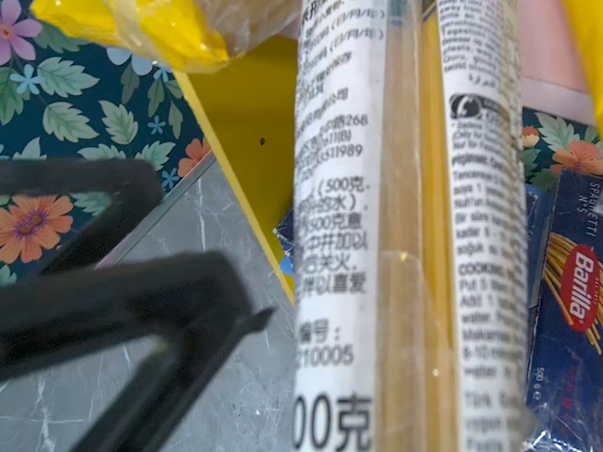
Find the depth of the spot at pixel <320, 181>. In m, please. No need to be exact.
0.09 m.
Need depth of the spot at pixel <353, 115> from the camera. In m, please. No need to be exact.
0.09 m.
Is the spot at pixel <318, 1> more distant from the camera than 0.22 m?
Nope.
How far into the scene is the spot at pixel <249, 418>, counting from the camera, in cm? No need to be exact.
50 cm.
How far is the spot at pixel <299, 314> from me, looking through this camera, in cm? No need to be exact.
8 cm.
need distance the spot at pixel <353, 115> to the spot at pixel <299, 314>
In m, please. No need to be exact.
0.04 m.
